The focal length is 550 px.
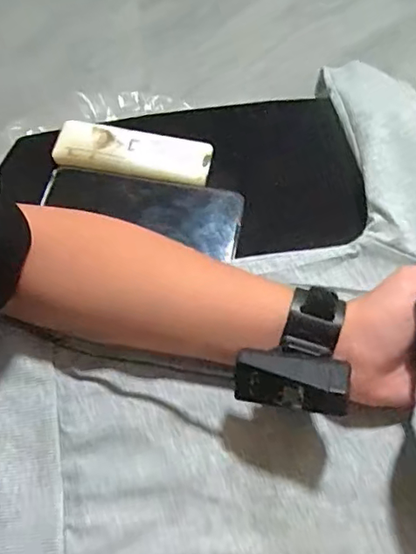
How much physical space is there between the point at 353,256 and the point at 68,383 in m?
0.24

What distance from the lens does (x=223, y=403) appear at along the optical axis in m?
0.39

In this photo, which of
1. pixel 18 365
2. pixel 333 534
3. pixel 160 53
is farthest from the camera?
pixel 160 53

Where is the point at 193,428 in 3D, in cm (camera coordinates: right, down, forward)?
(-1.0, 10.5, 38.3)

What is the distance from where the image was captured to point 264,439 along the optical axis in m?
0.38

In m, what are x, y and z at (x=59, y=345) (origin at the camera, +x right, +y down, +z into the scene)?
(-0.107, 0.049, 0.394)

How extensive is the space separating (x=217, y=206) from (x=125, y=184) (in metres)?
0.08

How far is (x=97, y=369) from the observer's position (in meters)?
0.40

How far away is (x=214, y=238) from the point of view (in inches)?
17.68

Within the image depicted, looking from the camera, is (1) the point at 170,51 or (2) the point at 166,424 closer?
(2) the point at 166,424

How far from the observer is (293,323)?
0.37 metres

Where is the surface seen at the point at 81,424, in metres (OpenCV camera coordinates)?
(-0.088, 0.102, 0.380)

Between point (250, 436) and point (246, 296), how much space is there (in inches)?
3.83

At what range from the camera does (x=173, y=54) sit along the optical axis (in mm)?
1562

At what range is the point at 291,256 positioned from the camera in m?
0.44

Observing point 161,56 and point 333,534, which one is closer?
point 333,534

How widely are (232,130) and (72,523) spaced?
0.36 meters

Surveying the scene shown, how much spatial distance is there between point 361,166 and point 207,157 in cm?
12.9

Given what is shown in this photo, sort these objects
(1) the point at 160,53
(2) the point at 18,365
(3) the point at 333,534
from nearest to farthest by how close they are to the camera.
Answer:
(3) the point at 333,534 < (2) the point at 18,365 < (1) the point at 160,53

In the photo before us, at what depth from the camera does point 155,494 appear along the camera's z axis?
36.4cm

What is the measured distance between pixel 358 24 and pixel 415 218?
1.50 metres

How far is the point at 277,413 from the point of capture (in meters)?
0.39

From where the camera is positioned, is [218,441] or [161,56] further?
[161,56]
